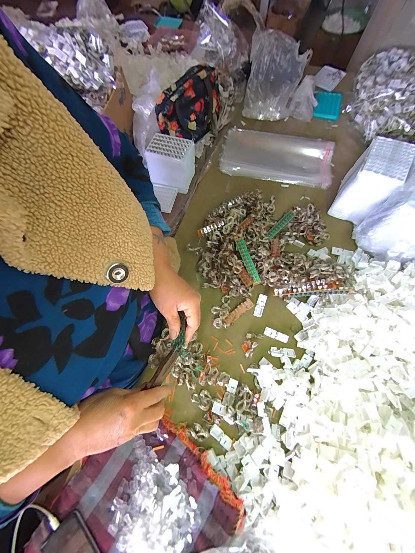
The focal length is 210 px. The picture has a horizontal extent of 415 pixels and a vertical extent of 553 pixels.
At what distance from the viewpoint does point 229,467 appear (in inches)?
16.01

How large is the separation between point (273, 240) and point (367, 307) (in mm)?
266

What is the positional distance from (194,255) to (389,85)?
31.61 inches

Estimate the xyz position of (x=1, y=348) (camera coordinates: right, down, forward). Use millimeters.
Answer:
(-177, 62, 177)

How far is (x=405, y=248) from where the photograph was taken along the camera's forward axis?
466mm

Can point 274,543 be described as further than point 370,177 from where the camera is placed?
No

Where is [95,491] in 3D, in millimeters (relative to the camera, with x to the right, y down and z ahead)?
(-212, 409, 392)

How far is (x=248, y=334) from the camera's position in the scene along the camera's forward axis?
0.479m

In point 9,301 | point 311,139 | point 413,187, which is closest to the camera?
point 9,301

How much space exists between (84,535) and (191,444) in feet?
0.752

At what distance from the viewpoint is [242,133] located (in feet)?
2.215

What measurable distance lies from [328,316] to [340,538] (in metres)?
0.361

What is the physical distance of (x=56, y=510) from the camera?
0.384 meters

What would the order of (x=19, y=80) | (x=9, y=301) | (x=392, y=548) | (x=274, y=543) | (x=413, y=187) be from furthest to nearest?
(x=413, y=187) > (x=274, y=543) > (x=392, y=548) > (x=9, y=301) > (x=19, y=80)

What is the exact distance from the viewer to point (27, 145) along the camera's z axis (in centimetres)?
16.4

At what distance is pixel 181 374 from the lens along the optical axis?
46.0 cm

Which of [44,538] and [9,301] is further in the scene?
[44,538]

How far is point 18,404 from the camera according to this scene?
17.9 centimetres

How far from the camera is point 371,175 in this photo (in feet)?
1.498

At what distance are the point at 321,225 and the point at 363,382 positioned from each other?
0.378 meters

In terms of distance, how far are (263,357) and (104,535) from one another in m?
0.431

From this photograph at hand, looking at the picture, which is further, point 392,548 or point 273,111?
point 273,111

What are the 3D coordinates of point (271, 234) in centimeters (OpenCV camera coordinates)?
(17.7, -11.7, 57.4)
